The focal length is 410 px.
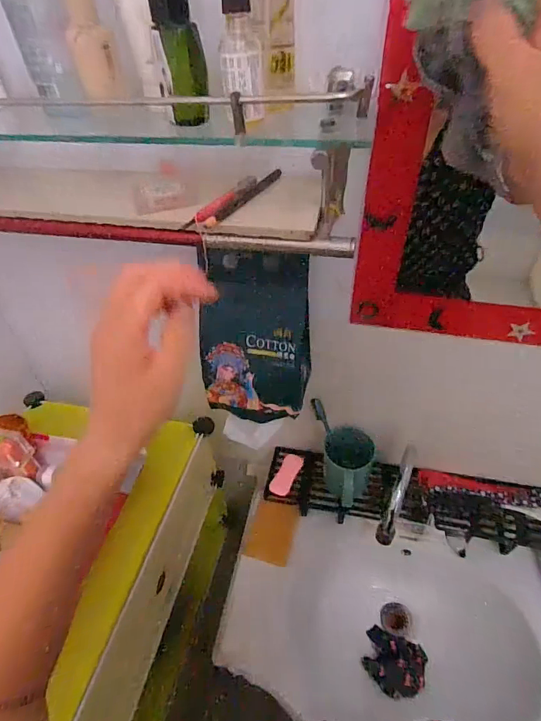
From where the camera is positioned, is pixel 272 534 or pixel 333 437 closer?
pixel 333 437

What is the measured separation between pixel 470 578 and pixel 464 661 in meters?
0.124

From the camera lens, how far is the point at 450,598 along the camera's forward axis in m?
0.693

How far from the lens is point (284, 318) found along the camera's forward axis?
0.495 meters

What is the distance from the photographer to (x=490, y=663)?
633 mm

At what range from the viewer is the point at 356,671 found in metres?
0.670

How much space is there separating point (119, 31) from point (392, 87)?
24.3 centimetres

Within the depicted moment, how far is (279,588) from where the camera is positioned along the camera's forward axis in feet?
2.328

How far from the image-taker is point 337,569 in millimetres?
742

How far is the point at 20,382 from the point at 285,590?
0.615m

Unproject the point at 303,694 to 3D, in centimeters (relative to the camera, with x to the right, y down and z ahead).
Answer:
(5.3, 53.3, 63.9)

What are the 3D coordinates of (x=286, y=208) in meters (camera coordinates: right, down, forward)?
(0.015, -0.146, 0.390)

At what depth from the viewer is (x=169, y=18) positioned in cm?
31.3

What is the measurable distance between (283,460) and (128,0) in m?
0.652

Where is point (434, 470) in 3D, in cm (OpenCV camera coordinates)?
(28.4, 19.0, 70.4)

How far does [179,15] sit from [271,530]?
2.439 ft

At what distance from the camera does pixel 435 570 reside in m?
0.714

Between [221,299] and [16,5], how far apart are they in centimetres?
31.2

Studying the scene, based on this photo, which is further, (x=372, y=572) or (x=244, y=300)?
(x=372, y=572)

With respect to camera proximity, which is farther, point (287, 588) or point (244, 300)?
point (287, 588)

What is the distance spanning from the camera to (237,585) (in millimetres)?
691
